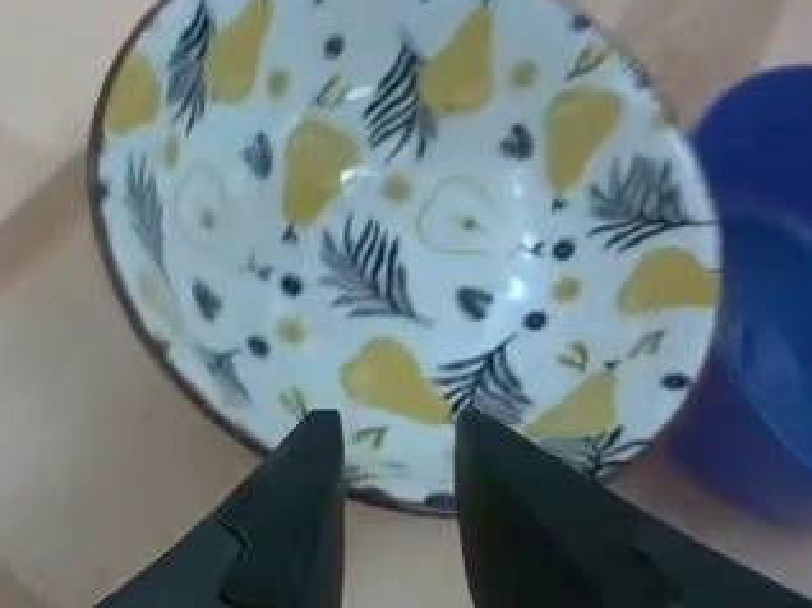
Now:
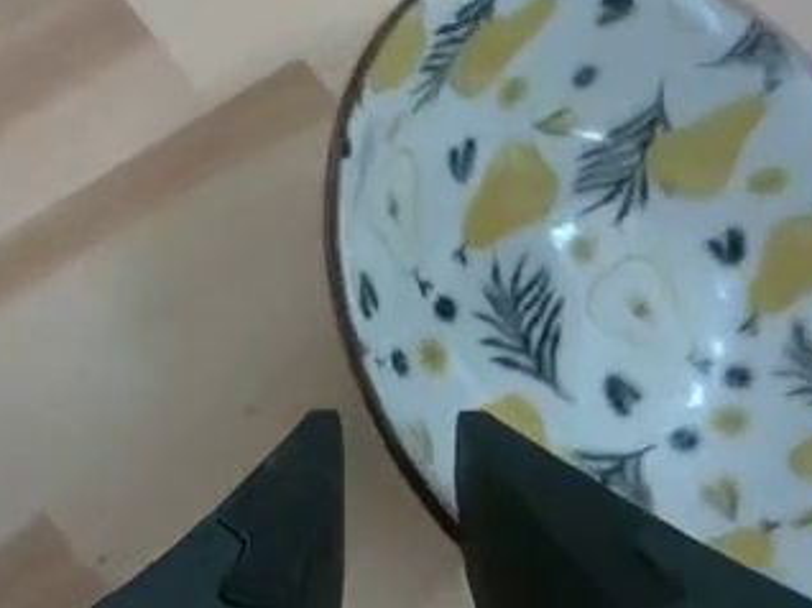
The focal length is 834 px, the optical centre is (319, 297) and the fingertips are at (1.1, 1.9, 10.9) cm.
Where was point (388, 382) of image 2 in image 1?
[244, 367]
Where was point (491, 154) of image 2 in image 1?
[284, 140]
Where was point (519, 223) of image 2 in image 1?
[334, 189]
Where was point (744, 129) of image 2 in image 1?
[483, 39]
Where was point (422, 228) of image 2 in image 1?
[243, 226]
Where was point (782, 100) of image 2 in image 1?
[501, 4]
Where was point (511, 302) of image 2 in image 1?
[351, 259]
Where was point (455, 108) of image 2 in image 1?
[230, 115]
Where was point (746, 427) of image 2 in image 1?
[579, 290]
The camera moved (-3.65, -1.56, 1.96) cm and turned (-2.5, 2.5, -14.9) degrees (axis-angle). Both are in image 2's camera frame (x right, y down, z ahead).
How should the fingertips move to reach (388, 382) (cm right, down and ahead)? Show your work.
Match in image 1: (244, 367)
Lens distortion: small
With the camera's turn undone = (244, 367) rotated by (2.5, -2.5, 14.9) degrees = (197, 305)
Parallax in x = 197 − 388 = -191 px
Pixels from centre = 197 − 319 = -122 px
Depth = (focal length × move right − pixels from centre × move ahead) / parallax = (834 × (-3.65) − (-122) × 1.96) / (-191) = (-3044.1 − (-239.12)) / (-191) = -2804.98 / (-191) = 14.7 cm
Right of the camera = (x − centre x) × depth / focal length = (388 − 319) × 14.7 / 834 = 1.2 cm
Down from the camera = (y − centre y) × depth / focal length = (382 − 297) × 14.7 / 834 = 1.5 cm
Offset = (right, down, depth) − fingertips = (1.2, 1.5, 14.7) − (1.1, 1.9, 10.9) = (0.1, -0.4, 3.8) cm
Is that point where the fingertips would close? no
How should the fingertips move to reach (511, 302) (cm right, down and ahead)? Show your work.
Match in image 1: (351, 259)
Lens distortion: small
With the camera's turn undone = (351, 259) rotated by (2.5, -2.5, 14.9) degrees = (328, 228)
Parallax in x = 328 − 511 = -183 px
Pixels from centre = 328 − 319 = 9 px
Depth = (focal length × move right − pixels from centre × move ahead) / parallax = (834 × (-3.65) − 9 × 1.96) / (-183) = (-3044.1 − 17.64) / (-183) = -3061.74 / (-183) = 16.7 cm
Right of the camera = (x − centre x) × depth / focal length = (511 − 319) × 16.7 / 834 = 3.8 cm
Down from the camera = (y − centre y) × depth / focal length = (302 − 297) × 16.7 / 834 = 0.1 cm
Offset = (right, down, depth) − fingertips = (3.8, 0.1, 16.7) − (1.1, 1.9, 10.9) = (2.7, -1.8, 5.8) cm
Is that point where the fingertips would close? no
